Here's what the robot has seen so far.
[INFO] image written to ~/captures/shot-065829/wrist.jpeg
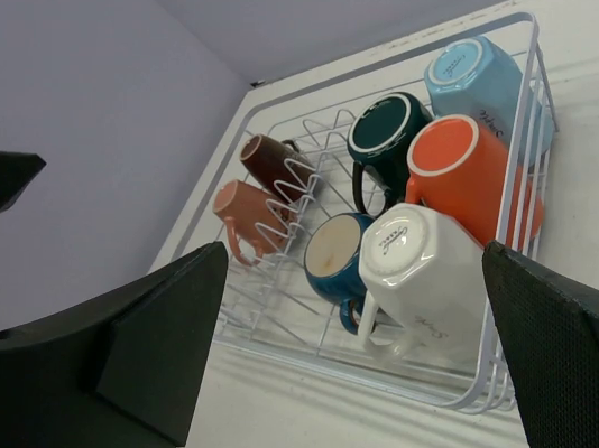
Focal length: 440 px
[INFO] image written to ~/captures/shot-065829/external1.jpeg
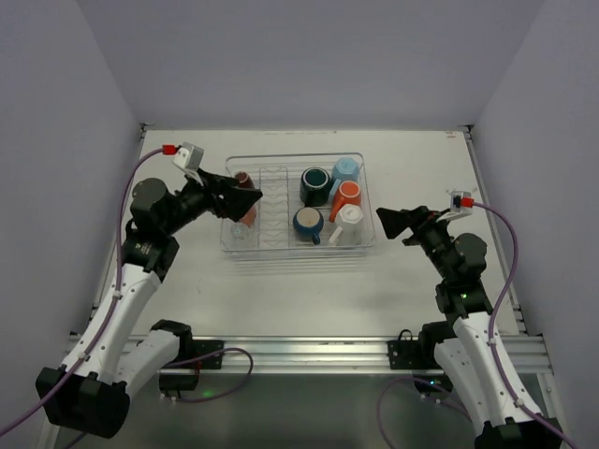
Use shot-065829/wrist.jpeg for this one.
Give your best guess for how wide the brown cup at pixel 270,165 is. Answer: 9.2 cm
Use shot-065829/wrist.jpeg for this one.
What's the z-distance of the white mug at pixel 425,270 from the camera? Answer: 25.6 cm
